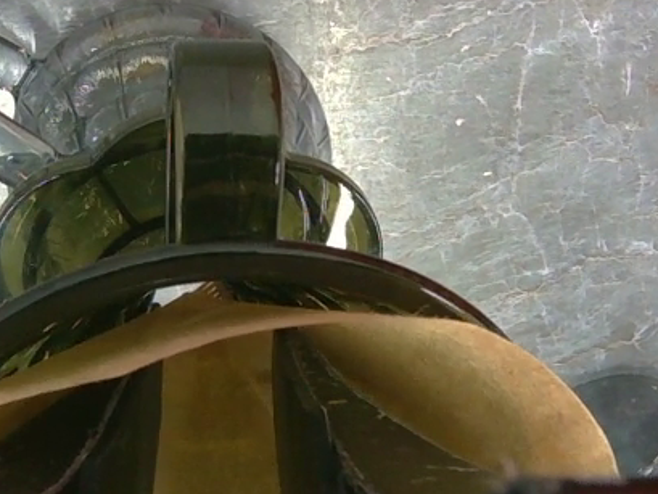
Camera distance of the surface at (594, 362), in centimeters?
34.6 cm
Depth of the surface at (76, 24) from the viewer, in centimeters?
22.1 cm
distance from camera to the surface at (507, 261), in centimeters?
30.7 cm
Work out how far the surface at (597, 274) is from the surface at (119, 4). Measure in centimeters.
22.8 cm
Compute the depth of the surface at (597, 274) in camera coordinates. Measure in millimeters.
321 mm
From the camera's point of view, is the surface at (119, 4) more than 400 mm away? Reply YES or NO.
NO
